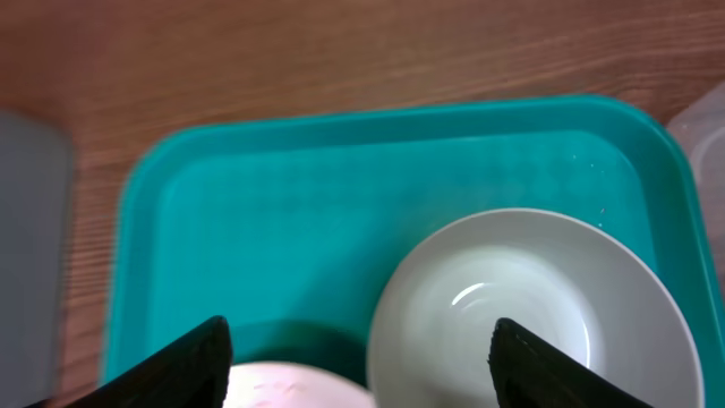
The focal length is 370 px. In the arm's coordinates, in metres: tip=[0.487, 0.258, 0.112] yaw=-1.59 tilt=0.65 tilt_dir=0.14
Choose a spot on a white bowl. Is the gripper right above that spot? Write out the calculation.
White bowl: at (532, 306)
Spot straight below the gripper: (378, 314)
Offset right in the image ≈ 0.076 m
Offset up in the image ≈ 0.002 m
Image right, in the arm's axes = (cos(yaw), sin(yaw)) = (cos(-1.59), sin(-1.59)) = (-0.019, -1.000)
Image up, in the arm's axes = (-sin(yaw), cos(yaw)) = (1.000, -0.019)
Move = offset right × image right + offset up × image up = 0.076 × (-0.019, -1.000) + 0.002 × (1.000, -0.019) = (0.001, -0.076) m
New position = tip + move = (0.487, 0.258) + (0.001, -0.076) = (0.488, 0.182) m
Distance to move = √(0.001² + (-0.076)²) = 0.076 m
Lined up (within 0.02 m)? 0.076 ≥ 0.02, so no
